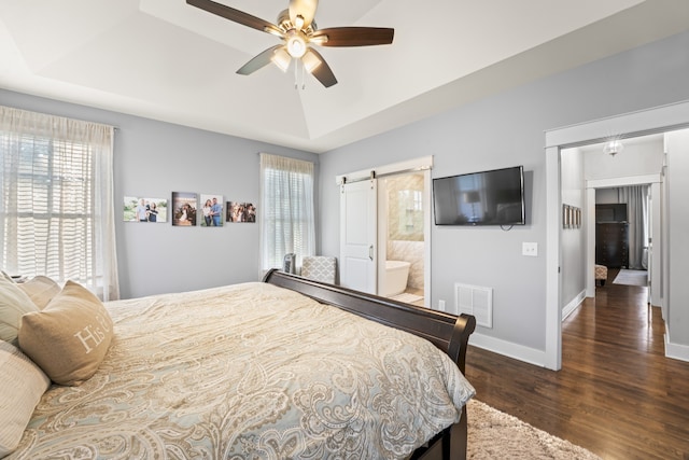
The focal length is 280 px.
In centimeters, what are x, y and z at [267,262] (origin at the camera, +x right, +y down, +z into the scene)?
(-125, 52, 461)

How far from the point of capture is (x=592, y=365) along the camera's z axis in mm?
2709

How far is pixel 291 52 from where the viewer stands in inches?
81.7

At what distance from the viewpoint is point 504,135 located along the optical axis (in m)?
3.00

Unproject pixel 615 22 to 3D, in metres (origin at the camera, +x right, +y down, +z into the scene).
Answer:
(1.89, -1.45, 1.99)

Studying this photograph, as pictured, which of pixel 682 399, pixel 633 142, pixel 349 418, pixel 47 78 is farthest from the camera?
pixel 633 142

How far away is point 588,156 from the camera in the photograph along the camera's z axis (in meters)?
5.55

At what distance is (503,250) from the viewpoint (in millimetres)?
3018

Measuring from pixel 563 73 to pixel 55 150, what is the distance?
5175 millimetres

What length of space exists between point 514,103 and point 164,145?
4.18 meters

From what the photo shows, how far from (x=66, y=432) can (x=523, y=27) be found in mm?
3297

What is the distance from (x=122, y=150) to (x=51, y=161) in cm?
64

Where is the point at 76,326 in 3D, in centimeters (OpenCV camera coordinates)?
(-108, 39, 115)

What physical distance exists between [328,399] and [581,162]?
661 centimetres

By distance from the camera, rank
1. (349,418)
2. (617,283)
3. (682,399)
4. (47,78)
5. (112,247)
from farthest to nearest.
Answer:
1. (617,283)
2. (112,247)
3. (47,78)
4. (682,399)
5. (349,418)

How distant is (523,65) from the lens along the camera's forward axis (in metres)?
2.49

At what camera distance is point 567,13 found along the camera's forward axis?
200 centimetres

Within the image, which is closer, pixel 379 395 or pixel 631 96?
pixel 379 395

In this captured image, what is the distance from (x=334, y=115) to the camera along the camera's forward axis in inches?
151

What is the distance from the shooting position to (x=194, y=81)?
3.13 metres

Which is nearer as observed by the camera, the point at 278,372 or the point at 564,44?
the point at 278,372

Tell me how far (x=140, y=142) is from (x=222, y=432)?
3.88m

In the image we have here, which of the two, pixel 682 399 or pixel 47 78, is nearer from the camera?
pixel 682 399
